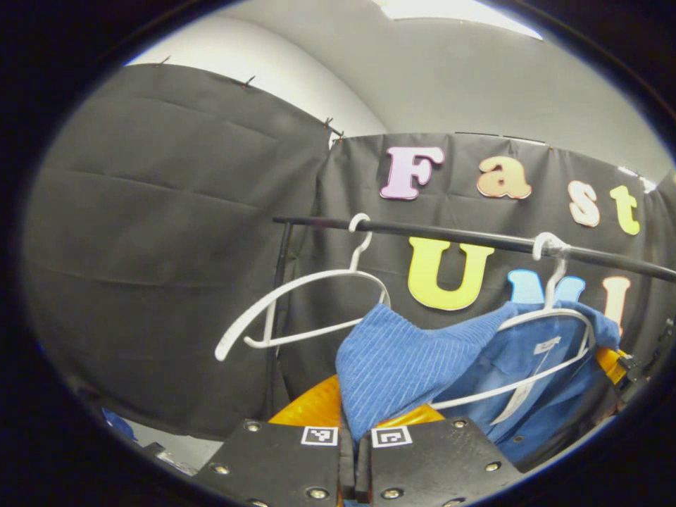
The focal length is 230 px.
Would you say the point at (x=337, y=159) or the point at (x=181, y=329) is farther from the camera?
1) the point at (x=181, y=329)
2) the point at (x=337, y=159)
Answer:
2
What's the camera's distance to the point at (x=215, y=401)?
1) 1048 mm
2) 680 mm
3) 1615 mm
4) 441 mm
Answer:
2
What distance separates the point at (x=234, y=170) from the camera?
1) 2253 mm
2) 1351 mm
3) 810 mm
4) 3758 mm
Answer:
3
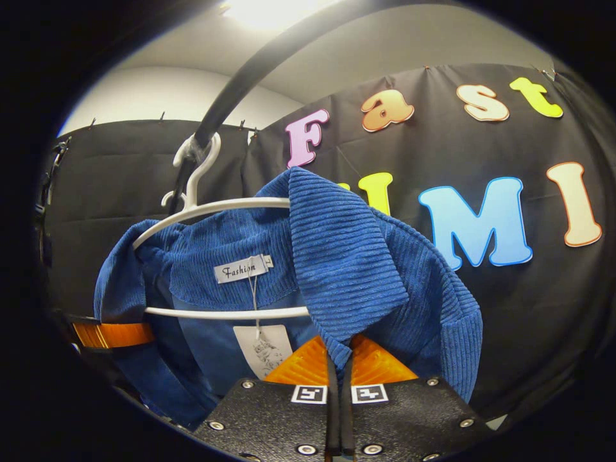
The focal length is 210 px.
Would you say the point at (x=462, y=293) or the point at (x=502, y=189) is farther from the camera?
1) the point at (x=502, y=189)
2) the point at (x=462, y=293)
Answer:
1
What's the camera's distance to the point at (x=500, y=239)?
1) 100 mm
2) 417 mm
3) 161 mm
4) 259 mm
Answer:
2
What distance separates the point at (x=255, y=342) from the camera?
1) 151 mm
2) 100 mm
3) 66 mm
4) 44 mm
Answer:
1
